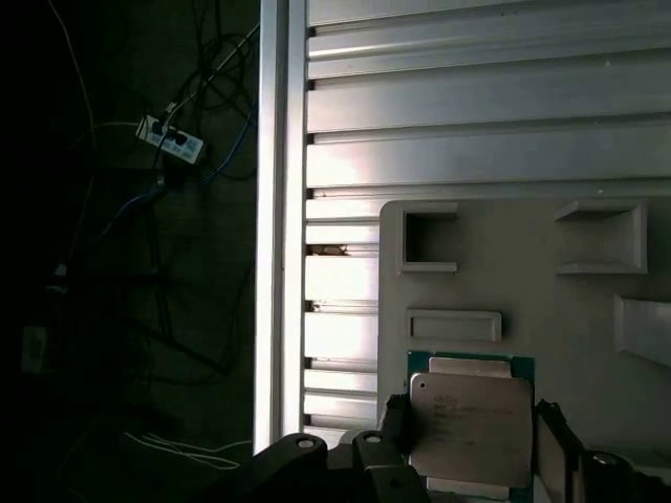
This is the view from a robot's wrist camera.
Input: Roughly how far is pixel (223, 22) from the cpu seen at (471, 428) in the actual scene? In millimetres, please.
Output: 1271 mm
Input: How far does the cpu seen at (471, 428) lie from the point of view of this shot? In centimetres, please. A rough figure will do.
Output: 15 cm
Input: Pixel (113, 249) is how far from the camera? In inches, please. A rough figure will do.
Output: 46 in
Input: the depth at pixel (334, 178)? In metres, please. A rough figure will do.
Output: 0.29 m
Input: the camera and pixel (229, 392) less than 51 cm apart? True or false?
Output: false
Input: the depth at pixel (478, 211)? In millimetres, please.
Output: 260 mm
